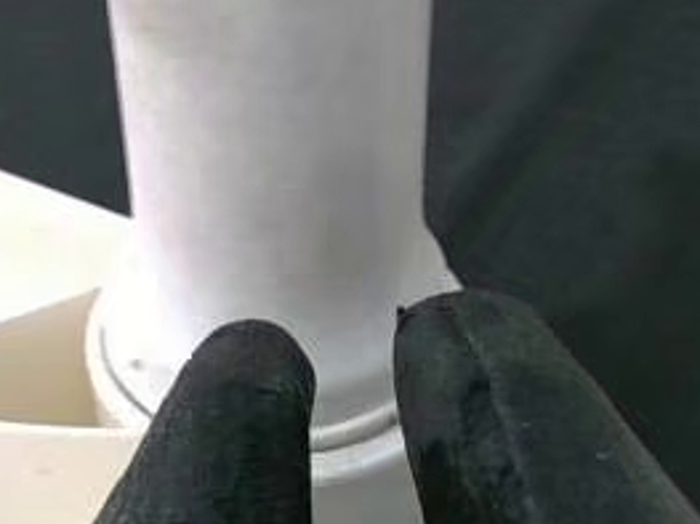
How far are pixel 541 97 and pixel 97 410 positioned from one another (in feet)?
0.68

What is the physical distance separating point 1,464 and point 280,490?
0.11 meters

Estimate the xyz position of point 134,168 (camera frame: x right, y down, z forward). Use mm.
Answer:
(-35, -15, 173)

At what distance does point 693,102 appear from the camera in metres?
0.35

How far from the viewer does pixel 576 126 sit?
340mm

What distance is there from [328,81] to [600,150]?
0.19 m

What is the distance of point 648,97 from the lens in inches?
13.85

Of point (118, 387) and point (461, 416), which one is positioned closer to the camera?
point (461, 416)

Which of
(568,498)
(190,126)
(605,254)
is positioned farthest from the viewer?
(605,254)

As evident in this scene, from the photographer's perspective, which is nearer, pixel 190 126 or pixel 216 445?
pixel 216 445

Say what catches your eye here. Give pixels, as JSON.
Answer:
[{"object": "socket collar", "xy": [344, 432]}]

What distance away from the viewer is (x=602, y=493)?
6.8cm

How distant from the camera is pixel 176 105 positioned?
156mm

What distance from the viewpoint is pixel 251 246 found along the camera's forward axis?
0.545 feet

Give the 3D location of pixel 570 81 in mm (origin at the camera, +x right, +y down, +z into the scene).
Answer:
(72, -59, 358)

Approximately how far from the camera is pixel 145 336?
0.18 meters

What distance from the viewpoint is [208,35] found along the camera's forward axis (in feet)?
0.49

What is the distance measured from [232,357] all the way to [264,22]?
6.9cm
